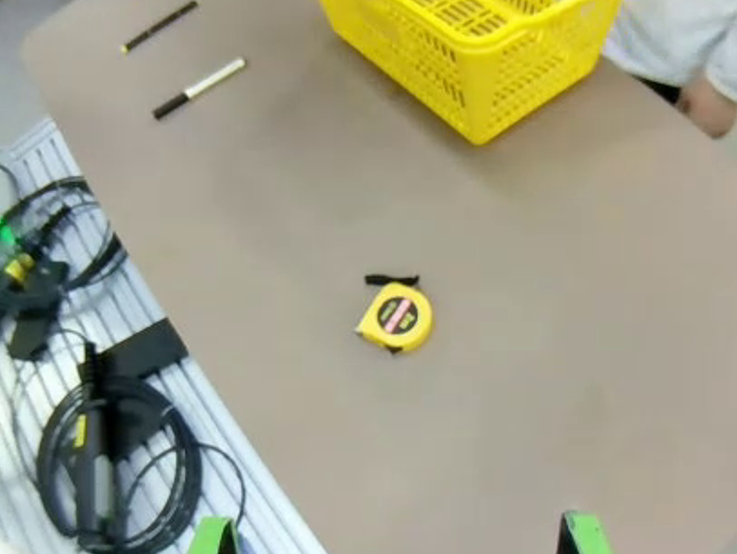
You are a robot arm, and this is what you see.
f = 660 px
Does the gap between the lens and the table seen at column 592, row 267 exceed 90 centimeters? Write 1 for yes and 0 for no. 0
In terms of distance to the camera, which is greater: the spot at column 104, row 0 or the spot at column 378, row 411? The spot at column 104, row 0
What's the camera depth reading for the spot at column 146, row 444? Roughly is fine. 81 centimeters
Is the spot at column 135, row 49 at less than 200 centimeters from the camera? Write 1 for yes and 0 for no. 1
